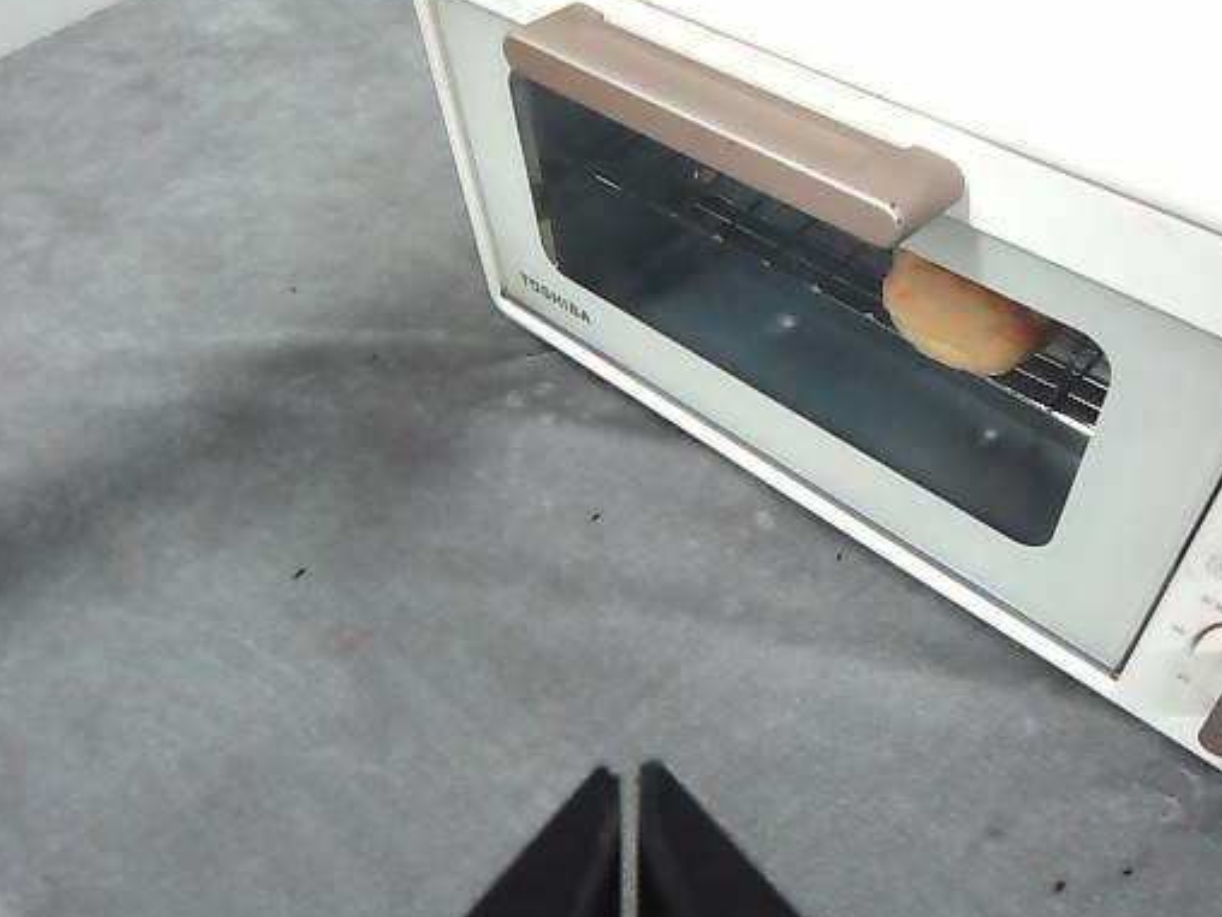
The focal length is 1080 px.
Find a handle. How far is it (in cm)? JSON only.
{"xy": [862, 184], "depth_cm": 25.0}
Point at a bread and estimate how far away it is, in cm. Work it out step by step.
Position in the image: (965, 326)
Edge pixels: (884, 287), (1028, 355)
Size in pixels = √((1028 - 884)² + (355 - 287)²) = 159 px
Real size ≈ 4.6 cm
Depth = focal length · real size / size in pixels = 1080 · 4.6 / 159 = 31.2 cm
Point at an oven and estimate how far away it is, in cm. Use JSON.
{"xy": [681, 244], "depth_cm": 46.4}
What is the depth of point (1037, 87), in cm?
24.4
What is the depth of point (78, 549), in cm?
46.5
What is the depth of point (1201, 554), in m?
0.277
